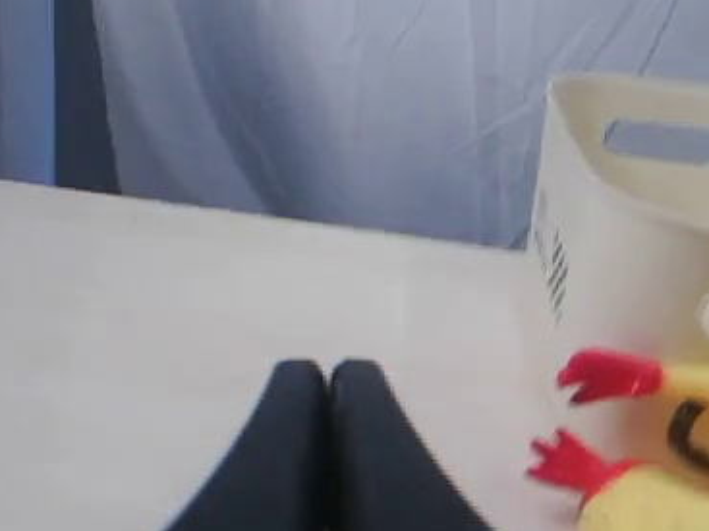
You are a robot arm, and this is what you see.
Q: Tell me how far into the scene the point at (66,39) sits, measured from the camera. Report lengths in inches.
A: 40.3 in.
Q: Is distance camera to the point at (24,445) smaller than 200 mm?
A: No.
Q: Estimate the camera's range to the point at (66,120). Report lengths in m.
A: 1.073 m.
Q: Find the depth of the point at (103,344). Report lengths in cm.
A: 53.4 cm.
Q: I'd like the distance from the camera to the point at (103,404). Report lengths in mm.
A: 487 mm.
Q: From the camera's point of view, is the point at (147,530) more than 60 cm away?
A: No.
